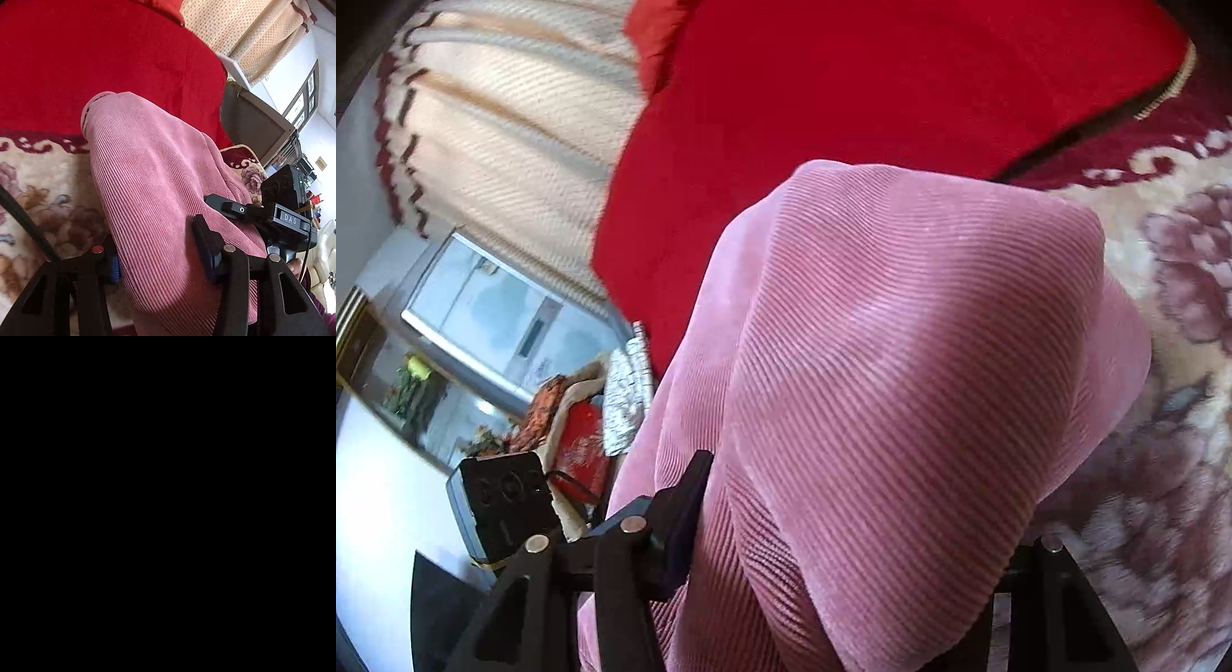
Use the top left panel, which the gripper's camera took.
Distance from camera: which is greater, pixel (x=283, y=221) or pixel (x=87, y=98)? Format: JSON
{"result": "pixel (x=87, y=98)"}
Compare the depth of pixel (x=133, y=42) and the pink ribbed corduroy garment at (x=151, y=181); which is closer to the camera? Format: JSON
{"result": "pink ribbed corduroy garment at (x=151, y=181)"}
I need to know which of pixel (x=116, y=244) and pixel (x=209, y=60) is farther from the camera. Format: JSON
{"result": "pixel (x=209, y=60)"}
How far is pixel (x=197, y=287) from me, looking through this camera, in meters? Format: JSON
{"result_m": 0.073}
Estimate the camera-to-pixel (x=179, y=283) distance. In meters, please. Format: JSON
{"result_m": 0.073}
